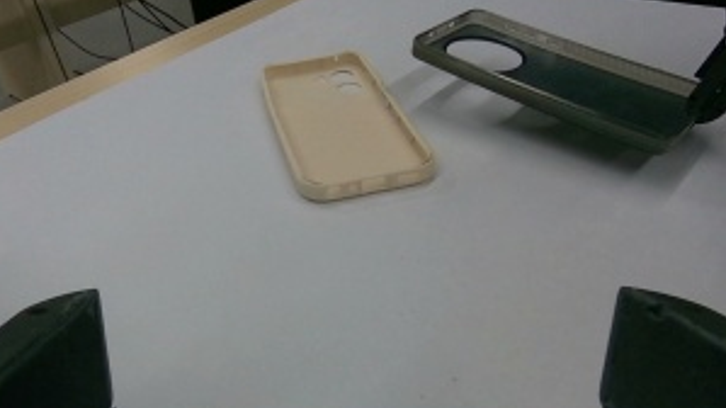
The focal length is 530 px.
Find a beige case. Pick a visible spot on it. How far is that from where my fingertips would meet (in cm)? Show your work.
Where the fingertips would meet: at (357, 305), depth: about 11.4 cm
Beige case: at (358, 154), depth: about 32.7 cm
Ahead = object depth - fingertip depth = 32.7 - 11.4 = 21.3 cm
Right of the fingertips: about 1.9 cm
Down from the fingertips: about -7.9 cm
Straight-line distance = sqrt(ahead^2 + right^2 + down^2) = sqrt(21.3^2 + 1.9^2 + (-7.9)^2) = 22.8 cm
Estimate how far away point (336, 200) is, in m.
0.298
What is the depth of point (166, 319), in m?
0.244
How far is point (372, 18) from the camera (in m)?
0.490
